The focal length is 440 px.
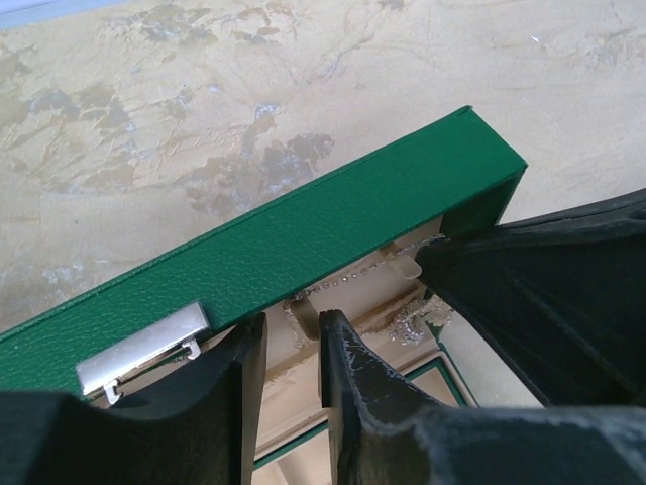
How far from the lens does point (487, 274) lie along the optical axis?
0.142 meters

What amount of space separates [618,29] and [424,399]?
48.1 centimetres

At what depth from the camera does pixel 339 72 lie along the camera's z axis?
37.9 centimetres

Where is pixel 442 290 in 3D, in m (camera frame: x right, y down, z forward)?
(0.043, 0.017, 0.157)

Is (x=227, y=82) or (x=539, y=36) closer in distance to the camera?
(x=227, y=82)

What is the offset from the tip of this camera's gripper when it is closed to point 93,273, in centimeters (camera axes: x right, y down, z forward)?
(-16.5, -0.3, 17.7)

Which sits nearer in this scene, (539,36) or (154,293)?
(154,293)

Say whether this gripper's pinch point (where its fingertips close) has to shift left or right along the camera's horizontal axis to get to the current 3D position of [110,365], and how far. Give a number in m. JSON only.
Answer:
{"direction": "left", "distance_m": 0.042}

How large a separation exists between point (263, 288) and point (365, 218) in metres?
0.033

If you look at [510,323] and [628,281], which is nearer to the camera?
[628,281]

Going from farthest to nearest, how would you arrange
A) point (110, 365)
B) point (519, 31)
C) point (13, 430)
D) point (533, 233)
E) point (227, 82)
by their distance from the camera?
point (519, 31) → point (227, 82) → point (533, 233) → point (110, 365) → point (13, 430)

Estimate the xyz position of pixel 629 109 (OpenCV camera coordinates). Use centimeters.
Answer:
(27.5, -11.9, 38.7)

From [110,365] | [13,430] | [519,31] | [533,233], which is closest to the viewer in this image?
[13,430]

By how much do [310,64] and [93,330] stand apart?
32.8cm

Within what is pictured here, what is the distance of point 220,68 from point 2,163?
19.1 centimetres

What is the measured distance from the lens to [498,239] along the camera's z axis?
13.5 centimetres

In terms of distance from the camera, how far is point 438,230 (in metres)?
0.159

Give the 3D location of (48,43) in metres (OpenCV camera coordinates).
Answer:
(-0.237, -0.171, 0.371)

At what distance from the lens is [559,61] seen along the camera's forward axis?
396mm

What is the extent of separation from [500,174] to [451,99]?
284mm

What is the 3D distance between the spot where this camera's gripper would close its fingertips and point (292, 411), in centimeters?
13.2

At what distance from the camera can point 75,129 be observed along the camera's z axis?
0.353 meters

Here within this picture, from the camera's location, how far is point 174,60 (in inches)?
14.69

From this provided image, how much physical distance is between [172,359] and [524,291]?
10.3cm

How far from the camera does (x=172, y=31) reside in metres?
0.380

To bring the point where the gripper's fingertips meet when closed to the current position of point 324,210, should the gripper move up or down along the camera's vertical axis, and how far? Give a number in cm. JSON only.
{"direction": "up", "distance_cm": 3.5}

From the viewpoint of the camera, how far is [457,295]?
15.3cm
